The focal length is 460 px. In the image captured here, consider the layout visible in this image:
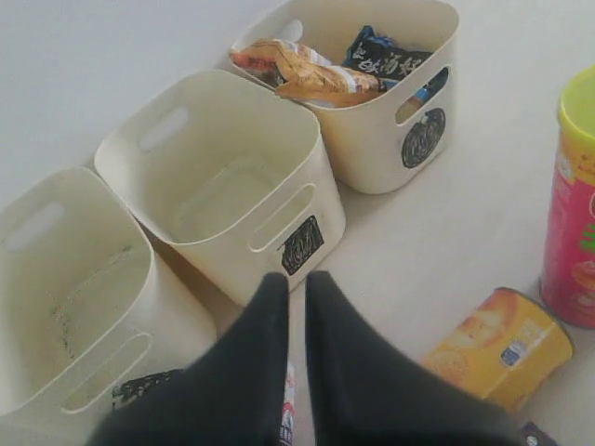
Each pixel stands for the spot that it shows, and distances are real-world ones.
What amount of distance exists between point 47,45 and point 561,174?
45.9 cm

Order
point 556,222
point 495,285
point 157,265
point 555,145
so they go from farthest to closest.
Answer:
1. point 555,145
2. point 495,285
3. point 157,265
4. point 556,222

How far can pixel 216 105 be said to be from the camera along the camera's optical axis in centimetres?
56.2

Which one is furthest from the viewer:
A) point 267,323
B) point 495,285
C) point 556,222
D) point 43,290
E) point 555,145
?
point 43,290

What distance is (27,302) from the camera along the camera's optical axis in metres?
0.53

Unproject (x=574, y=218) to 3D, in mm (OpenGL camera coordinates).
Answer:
(168, -10, -279)

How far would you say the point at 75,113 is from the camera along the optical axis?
0.50 m

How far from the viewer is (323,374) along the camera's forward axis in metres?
0.07

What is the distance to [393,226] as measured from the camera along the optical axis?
499mm

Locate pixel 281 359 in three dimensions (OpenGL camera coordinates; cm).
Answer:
(-0.3, -2.8, -8.2)

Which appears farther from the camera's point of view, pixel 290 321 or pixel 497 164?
pixel 497 164

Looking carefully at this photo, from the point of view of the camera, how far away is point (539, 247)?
16.88 inches

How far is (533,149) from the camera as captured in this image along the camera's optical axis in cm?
50.2

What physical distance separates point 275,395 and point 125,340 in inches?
12.94

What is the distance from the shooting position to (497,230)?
0.45 metres

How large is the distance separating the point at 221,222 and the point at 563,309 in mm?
375

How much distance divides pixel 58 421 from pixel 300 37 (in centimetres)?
50.7

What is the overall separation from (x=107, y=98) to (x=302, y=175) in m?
0.26

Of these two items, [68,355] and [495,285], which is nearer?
[495,285]

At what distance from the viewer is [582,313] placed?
0.35m

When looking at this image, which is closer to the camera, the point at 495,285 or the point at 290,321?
the point at 290,321

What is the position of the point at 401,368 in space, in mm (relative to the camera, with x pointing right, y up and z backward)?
(17, -26, -72)

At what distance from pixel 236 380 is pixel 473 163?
500 millimetres
